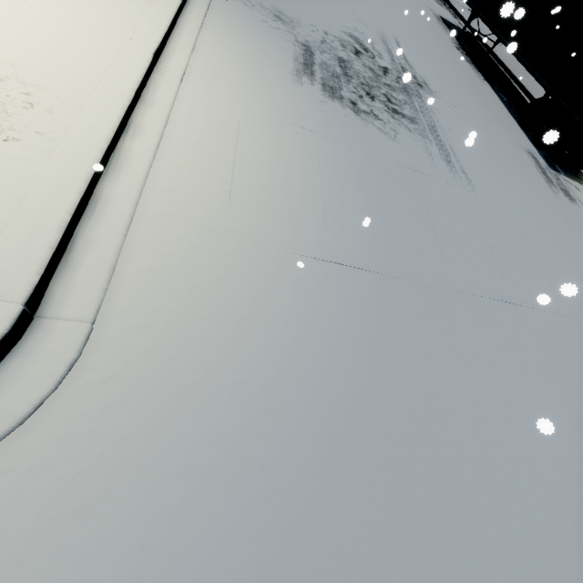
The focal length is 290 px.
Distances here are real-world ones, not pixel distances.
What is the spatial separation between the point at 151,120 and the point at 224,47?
3.28 meters

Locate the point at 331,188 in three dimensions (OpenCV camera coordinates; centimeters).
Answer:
(64, -167, 471)

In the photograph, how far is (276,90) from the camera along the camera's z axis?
5.68 m

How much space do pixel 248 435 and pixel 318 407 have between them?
0.73 meters

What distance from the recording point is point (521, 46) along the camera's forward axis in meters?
12.2

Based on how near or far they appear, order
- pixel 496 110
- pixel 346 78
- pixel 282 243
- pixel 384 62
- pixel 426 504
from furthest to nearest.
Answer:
pixel 496 110, pixel 384 62, pixel 346 78, pixel 282 243, pixel 426 504

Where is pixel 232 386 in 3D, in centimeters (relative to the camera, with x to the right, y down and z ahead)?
(-53, 86, 264)

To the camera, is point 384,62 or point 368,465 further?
point 384,62

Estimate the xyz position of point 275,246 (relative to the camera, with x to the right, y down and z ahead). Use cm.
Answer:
(-20, -57, 367)

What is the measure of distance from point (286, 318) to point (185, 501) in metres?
1.79

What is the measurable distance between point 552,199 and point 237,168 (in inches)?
377

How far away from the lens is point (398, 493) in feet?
8.88

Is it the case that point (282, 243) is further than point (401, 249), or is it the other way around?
point (401, 249)

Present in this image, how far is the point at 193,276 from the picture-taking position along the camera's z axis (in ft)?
9.97

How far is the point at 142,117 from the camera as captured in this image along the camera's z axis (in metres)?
3.83

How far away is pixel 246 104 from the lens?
504 centimetres

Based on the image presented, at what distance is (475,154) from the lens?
316 inches

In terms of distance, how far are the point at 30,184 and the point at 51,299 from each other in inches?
43.4

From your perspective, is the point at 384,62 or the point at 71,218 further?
the point at 384,62

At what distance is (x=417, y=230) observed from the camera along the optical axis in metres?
5.02

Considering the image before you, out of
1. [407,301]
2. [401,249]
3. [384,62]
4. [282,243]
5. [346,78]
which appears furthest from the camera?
[384,62]

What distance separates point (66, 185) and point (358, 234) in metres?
3.51

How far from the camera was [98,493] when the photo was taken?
77.9 inches
